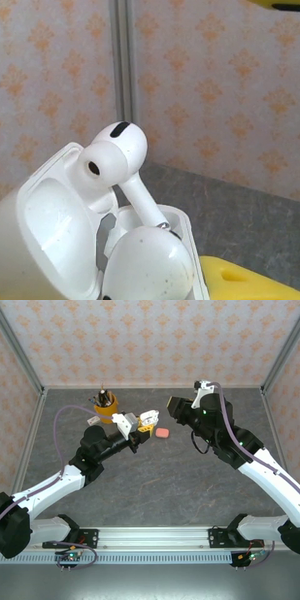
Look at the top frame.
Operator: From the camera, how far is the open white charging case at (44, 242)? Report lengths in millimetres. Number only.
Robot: 68
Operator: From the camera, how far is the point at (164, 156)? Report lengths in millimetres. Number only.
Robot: 891
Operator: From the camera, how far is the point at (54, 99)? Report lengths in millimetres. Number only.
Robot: 716
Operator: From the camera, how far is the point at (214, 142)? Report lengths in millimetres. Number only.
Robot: 803
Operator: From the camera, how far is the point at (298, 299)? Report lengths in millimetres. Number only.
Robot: 76
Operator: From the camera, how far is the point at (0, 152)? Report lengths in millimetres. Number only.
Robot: 638
